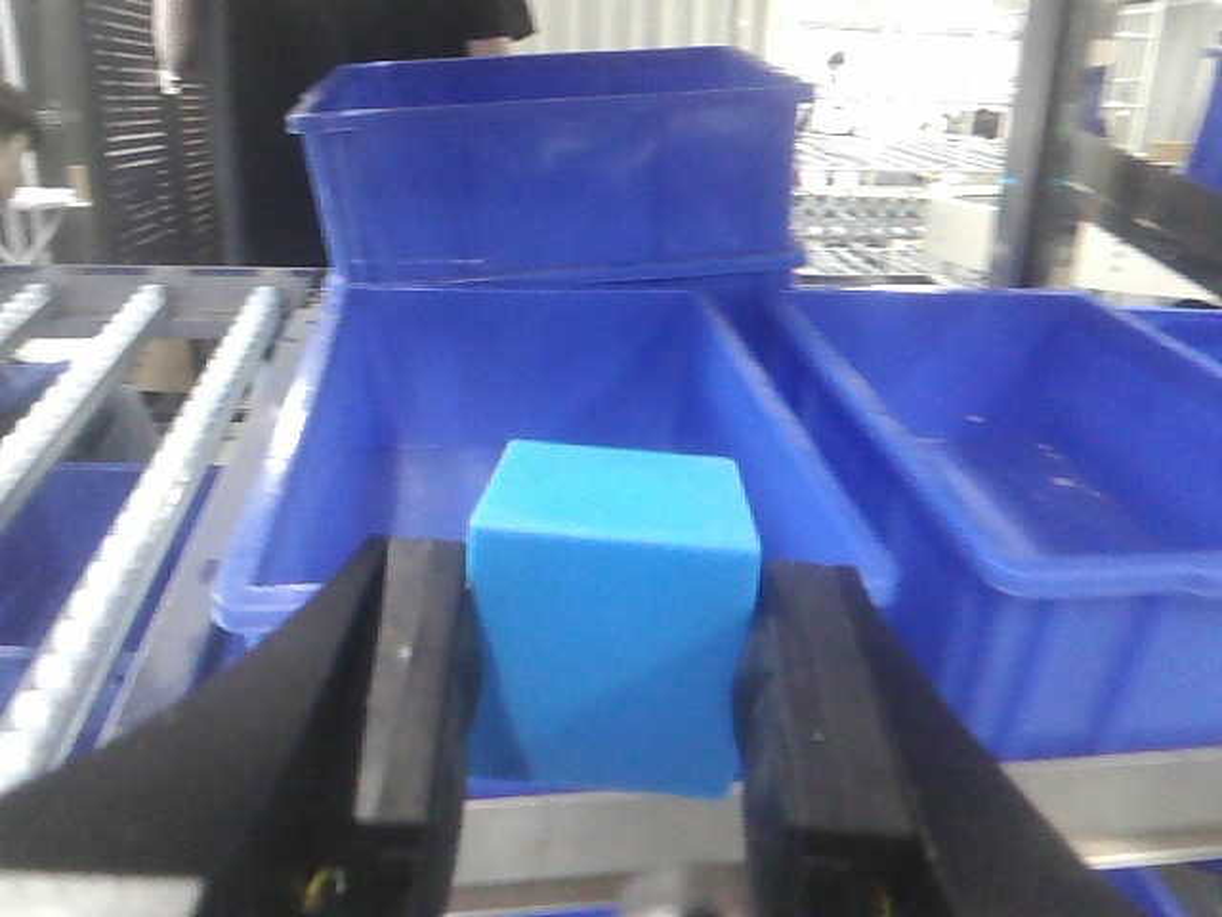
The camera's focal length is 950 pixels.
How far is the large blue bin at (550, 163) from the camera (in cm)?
86.1
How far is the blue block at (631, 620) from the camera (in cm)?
11.6
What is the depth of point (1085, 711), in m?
0.598
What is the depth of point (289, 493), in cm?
56.4
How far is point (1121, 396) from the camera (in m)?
0.898
